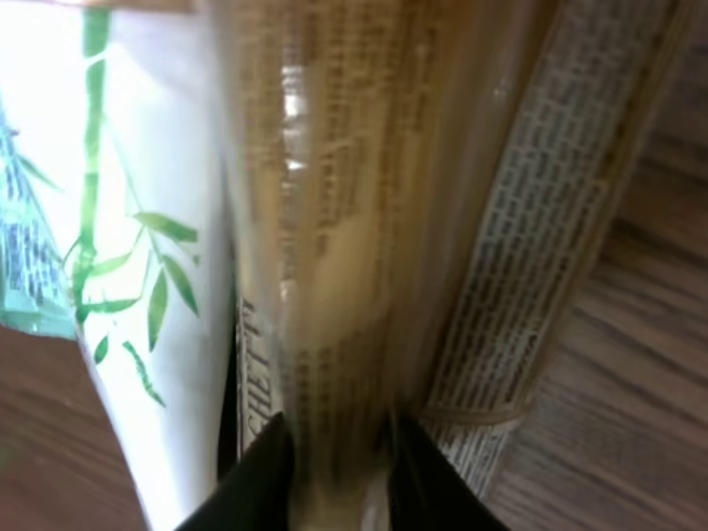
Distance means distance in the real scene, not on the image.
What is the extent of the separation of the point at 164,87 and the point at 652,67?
0.275 ft

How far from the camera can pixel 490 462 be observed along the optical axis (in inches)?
5.16

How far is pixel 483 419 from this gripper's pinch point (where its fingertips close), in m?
0.044

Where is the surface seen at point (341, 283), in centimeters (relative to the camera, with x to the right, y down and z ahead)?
(-0.2, 0.3, 7.9)

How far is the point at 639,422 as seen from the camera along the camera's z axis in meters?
0.115

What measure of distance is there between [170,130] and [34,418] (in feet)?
0.696

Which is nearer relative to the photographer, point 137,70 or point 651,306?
point 137,70

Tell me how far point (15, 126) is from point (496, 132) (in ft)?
0.276

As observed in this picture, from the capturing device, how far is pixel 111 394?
9.9 centimetres

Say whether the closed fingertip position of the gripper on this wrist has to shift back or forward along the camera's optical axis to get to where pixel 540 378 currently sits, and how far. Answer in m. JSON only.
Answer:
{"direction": "forward", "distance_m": 0.024}

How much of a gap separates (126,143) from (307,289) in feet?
0.126

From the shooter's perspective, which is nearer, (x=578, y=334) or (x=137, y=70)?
(x=137, y=70)

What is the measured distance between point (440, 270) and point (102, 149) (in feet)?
0.218

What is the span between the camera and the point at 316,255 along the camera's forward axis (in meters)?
0.078

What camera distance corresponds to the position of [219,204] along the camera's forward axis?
8.4 centimetres

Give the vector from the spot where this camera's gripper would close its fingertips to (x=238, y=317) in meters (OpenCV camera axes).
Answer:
(-0.021, -0.024, 0.000)

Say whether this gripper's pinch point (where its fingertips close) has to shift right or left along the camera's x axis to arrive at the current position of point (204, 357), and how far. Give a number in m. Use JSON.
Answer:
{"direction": "left", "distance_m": 0.028}

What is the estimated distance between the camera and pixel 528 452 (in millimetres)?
129

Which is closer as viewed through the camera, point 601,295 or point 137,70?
point 137,70

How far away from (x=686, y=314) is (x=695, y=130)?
0.125 feet

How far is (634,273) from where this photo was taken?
10.1cm

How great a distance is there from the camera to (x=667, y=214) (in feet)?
0.309

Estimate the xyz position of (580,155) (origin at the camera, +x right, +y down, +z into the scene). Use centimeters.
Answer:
(4.4, -2.1, 9.3)

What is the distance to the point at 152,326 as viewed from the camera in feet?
0.297

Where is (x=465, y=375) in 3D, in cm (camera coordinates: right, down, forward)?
(2.6, 2.6, 11.4)
